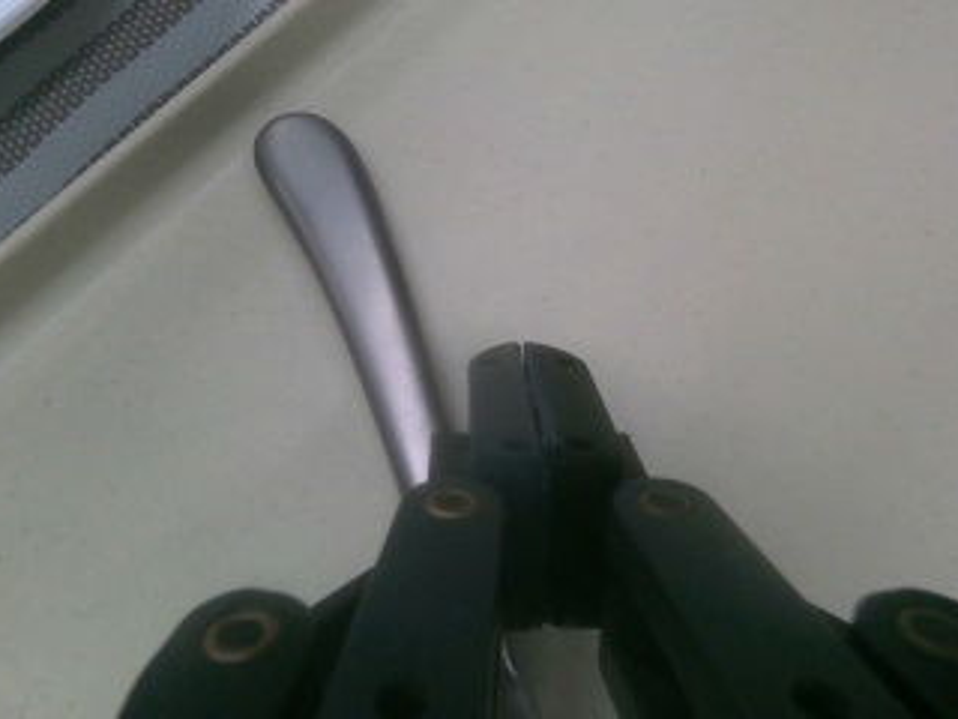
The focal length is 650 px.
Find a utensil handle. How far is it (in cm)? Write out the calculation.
Location: (309, 166)
Endpoints: (332, 307), (403, 276)
Span in the image = √((403 − 332)² + (307 − 276)²) = 77 px
Physical span ≈ 1.4 cm
Depth = focal length × physical span ÷ span in the image = 650 × 1.4 ÷ 77 = 11.8 cm
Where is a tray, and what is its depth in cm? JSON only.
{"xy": [746, 196], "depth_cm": 12.8}
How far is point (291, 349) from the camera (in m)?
0.119
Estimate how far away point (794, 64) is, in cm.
13.6
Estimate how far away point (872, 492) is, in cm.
11.3
